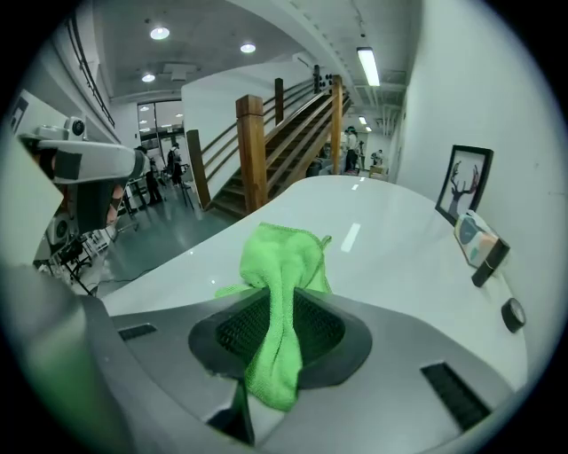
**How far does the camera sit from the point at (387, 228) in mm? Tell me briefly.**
That's 211 mm.

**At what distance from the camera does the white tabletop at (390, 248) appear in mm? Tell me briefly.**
Maybe 166 mm.

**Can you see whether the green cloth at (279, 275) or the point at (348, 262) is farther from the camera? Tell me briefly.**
The point at (348, 262) is deeper.

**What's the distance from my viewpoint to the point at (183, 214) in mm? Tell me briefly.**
Close to 2067 mm.

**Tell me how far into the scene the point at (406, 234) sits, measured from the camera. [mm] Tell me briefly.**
The depth is 190 mm.

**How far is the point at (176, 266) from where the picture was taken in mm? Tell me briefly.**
The depth is 153 mm.

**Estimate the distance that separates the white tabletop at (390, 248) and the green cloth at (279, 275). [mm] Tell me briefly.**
About 171 mm apart.

